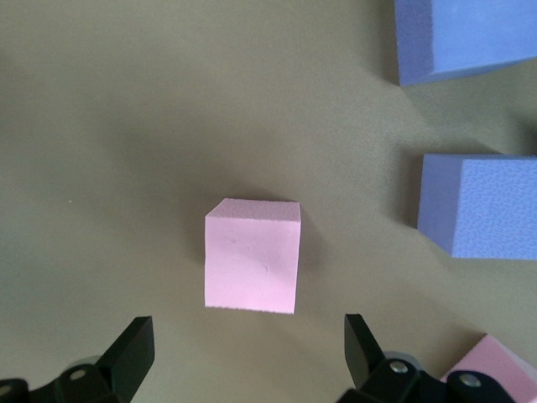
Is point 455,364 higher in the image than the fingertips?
No.

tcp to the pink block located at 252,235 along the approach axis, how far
That'd be 3.6cm.

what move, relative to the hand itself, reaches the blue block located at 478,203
13.2cm to the right, 5.6cm up and 2.9cm forward to get there.

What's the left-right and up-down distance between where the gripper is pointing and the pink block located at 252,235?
Shift 0.1cm to the right and 3.6cm up.

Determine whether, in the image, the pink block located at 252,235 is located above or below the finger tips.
The pink block located at 252,235 appears above the finger tips in the image.

